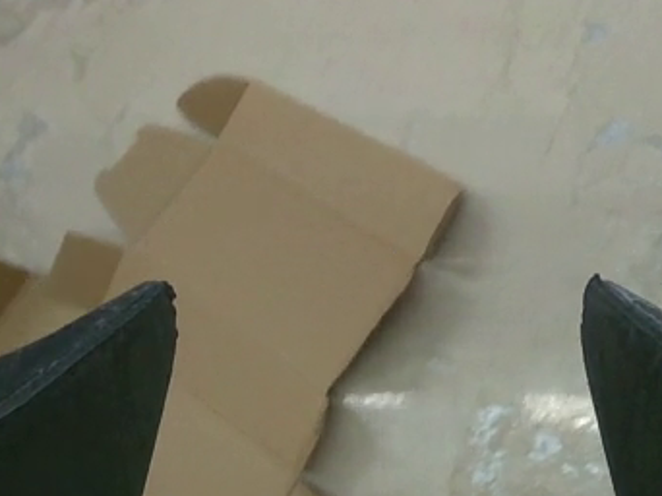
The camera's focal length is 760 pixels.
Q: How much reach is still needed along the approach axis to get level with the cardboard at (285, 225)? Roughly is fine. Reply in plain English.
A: The cardboard at (285, 225) is 22 centimetres ahead.
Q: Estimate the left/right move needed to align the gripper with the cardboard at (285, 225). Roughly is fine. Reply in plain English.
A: About 6 centimetres left, I think.
